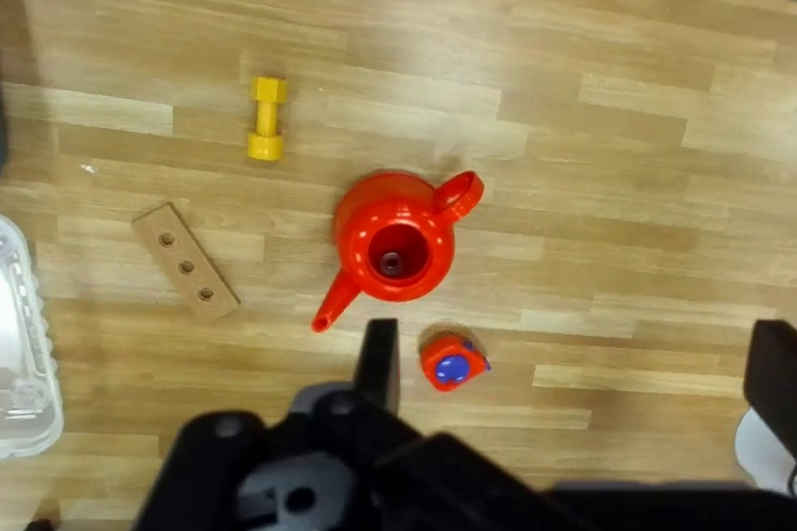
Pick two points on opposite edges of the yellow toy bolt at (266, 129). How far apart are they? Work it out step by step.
Actual size ≈ 6.8 cm
Opposite edges: (264, 159), (270, 77)
Apparent size = √((270 - 264)² + (159 - 77)²) = 82 px
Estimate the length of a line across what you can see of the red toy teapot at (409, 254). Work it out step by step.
Actual size ≈ 10.2 cm
Opposite edges: (334, 239), (451, 263)
Apparent size = √((451 - 334)² + (263 - 239)²) = 119 px
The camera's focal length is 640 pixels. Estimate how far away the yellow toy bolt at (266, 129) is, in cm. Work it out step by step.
Distance from the camera = focal length × actual size / apparent size = 640 × 6.8 / 82 = 53.1 cm
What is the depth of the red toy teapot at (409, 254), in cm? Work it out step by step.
Distance from the camera = focal length × actual size / apparent size = 640 × 10.2 / 119 = 54.9 cm
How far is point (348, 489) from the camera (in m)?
0.114
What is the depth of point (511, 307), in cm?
66.7
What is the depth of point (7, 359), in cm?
60.1
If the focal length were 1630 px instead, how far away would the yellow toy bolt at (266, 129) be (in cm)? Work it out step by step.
Distance from the camera = focal length × actual size / apparent size = 1630 × 6.8 / 82 = 135.2 cm
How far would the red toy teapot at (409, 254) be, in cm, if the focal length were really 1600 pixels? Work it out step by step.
Distance from the camera = focal length × actual size / apparent size = 1600 × 10.2 / 119 = 137.1 cm
